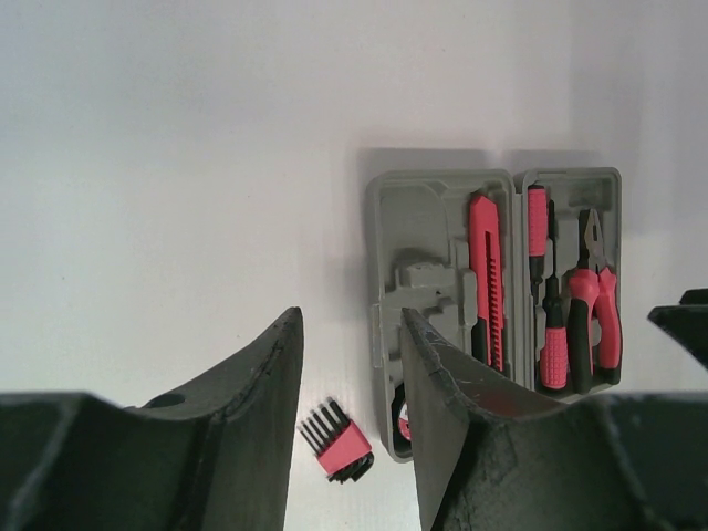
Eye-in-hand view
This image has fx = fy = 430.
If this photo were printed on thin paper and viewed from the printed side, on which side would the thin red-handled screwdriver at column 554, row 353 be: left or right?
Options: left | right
right
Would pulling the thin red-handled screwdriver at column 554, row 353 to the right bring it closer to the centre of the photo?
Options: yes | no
no
